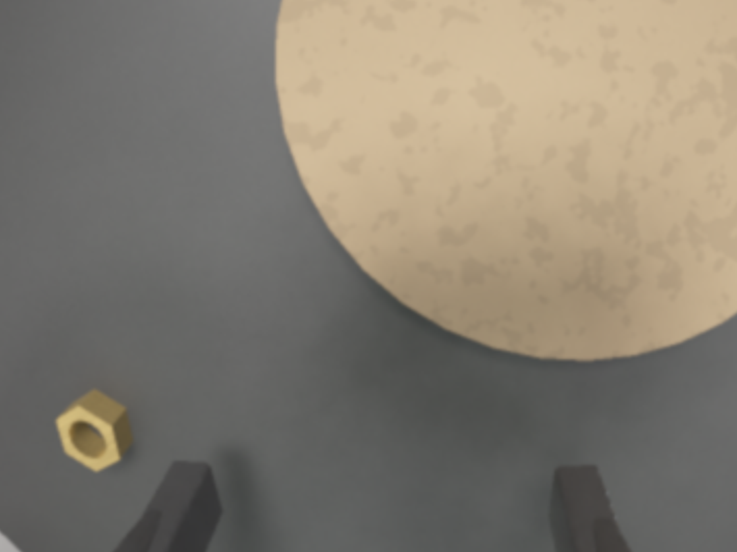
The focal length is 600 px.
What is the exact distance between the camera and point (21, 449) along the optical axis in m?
0.12

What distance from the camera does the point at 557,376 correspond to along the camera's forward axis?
0.10 meters

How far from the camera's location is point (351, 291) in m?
0.10

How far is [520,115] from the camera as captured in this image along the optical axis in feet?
0.26

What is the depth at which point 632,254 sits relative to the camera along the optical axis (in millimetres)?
84

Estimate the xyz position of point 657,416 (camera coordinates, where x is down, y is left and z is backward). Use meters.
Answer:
(0.024, -0.051, -0.096)

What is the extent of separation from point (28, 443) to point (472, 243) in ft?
0.34

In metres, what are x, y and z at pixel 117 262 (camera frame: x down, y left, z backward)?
(-0.003, 0.043, -0.099)

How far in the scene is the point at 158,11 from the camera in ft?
0.28

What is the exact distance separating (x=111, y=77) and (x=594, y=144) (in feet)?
0.25

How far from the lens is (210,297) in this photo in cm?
9.9

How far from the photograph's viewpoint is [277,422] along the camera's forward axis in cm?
10.5

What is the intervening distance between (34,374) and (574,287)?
10.3 centimetres
